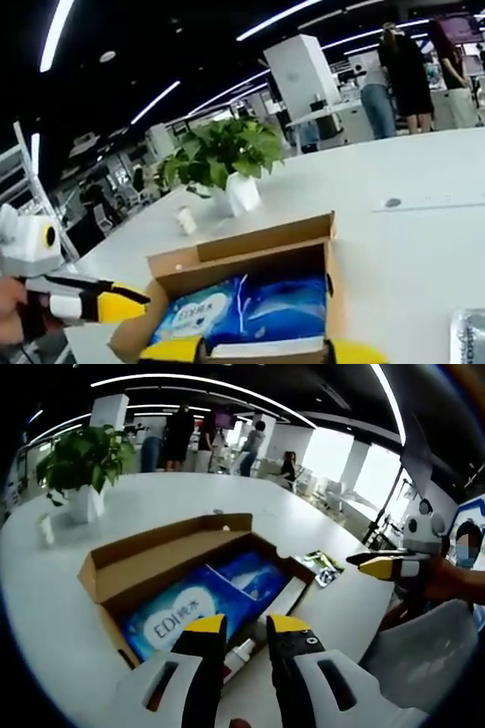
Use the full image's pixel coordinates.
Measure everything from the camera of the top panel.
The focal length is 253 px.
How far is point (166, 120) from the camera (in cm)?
551.5
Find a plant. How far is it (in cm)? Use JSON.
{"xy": [224, 155], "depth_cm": 66.6}
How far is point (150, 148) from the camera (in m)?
5.619
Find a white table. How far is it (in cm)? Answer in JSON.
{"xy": [469, 238], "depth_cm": 29.4}
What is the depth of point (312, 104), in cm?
500.0
